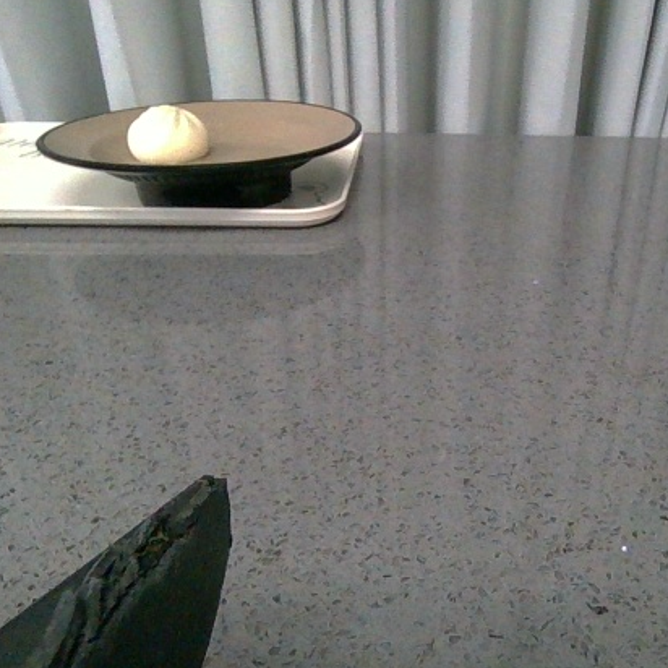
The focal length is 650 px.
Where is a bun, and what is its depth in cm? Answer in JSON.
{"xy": [166, 135], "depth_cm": 47.1}
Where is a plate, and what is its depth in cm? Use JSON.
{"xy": [289, 124], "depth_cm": 56.1}
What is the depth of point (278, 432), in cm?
24.8
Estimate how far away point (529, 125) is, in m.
0.727
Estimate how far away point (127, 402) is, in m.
0.263
